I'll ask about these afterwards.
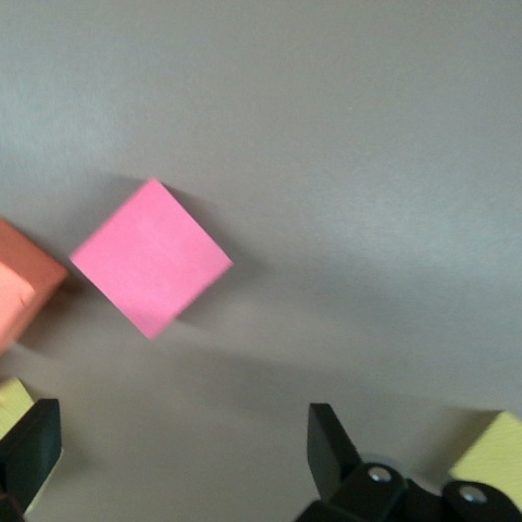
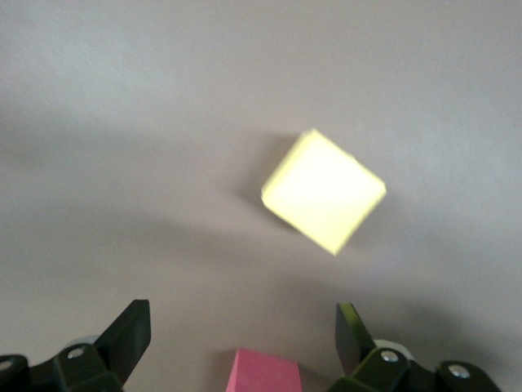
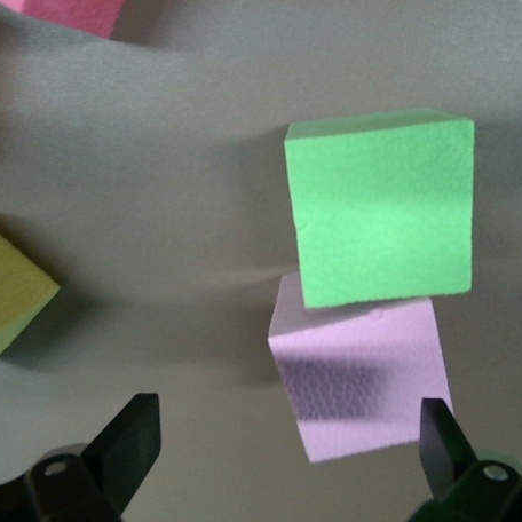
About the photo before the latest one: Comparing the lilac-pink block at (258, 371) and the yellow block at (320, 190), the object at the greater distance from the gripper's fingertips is the lilac-pink block.
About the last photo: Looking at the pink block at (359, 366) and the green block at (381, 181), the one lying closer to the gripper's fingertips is the pink block.
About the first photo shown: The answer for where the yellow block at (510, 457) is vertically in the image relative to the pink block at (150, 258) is down.
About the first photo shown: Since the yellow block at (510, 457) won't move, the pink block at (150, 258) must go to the right in the image to meet it.
